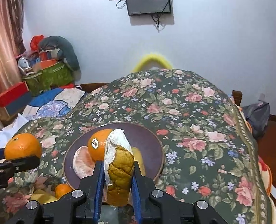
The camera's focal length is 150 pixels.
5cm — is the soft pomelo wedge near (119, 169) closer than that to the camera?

no

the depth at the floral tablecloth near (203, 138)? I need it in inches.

12.7in

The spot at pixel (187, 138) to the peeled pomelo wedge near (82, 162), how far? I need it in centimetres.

23.2cm

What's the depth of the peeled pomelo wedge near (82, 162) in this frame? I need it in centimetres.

24.2cm

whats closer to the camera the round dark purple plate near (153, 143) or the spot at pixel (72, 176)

the spot at pixel (72, 176)

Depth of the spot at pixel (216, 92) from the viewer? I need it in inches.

21.1in

